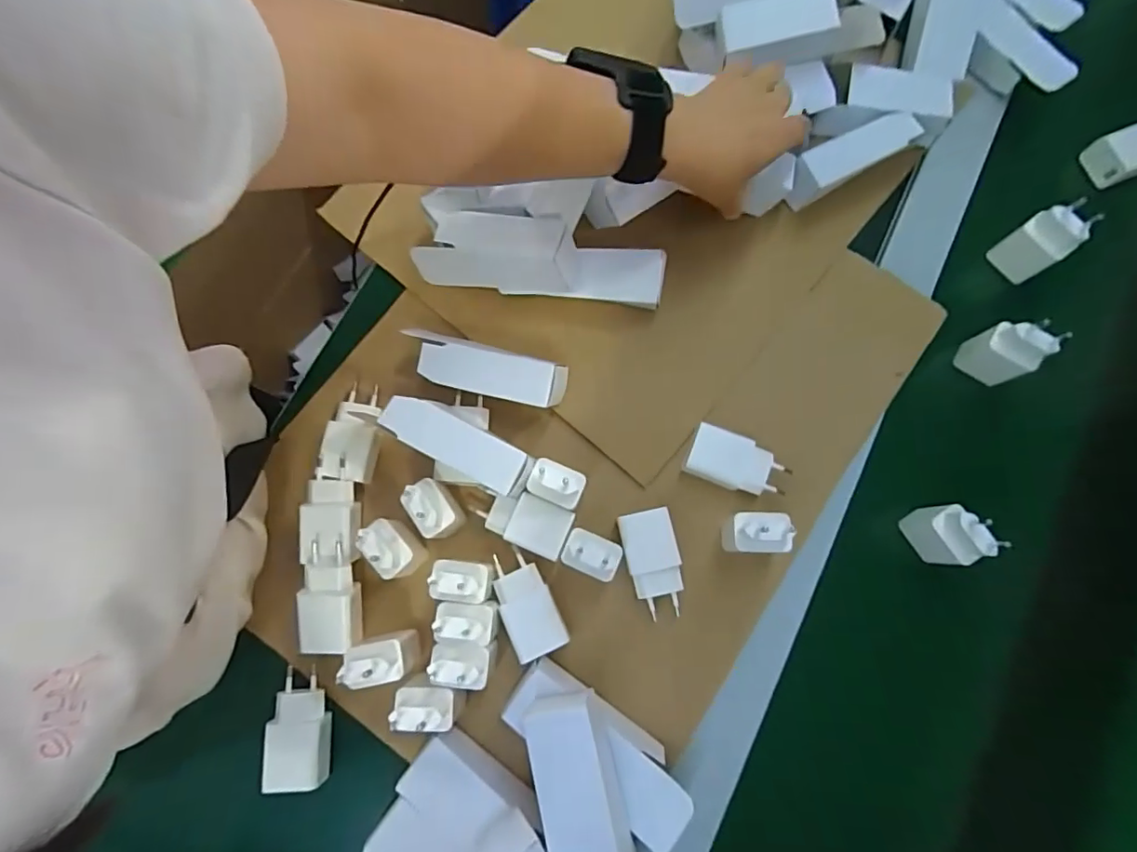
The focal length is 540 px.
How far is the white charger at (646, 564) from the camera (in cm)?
40.3
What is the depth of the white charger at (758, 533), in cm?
38.8
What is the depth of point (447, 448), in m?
0.374
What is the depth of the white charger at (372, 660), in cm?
37.6
